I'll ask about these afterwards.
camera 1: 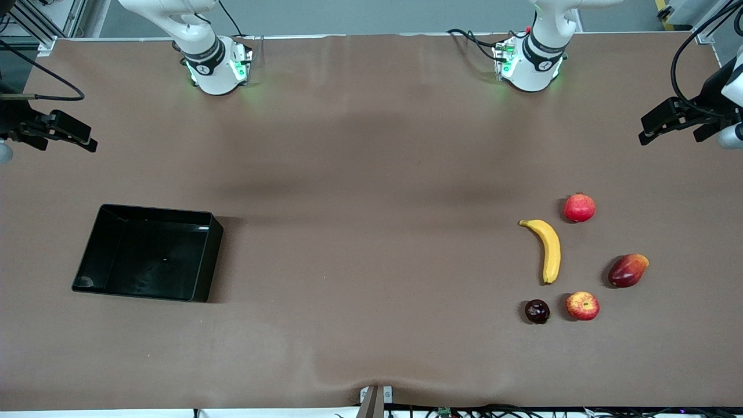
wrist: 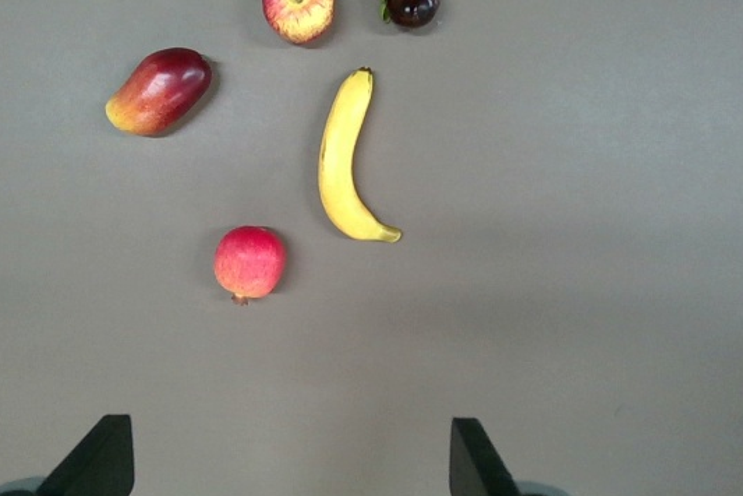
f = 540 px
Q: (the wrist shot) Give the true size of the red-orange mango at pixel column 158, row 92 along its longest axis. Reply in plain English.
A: In the real world, the longest dimension of the red-orange mango at pixel column 158, row 92 is about 115 mm.
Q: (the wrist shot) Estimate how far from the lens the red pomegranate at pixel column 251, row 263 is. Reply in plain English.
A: Measured from the camera, the red pomegranate at pixel column 251, row 263 is 573 mm away.
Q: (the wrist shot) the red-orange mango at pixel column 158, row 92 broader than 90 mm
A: no
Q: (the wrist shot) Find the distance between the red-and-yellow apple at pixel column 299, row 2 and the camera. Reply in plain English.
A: The z-distance from the camera to the red-and-yellow apple at pixel column 299, row 2 is 530 mm.
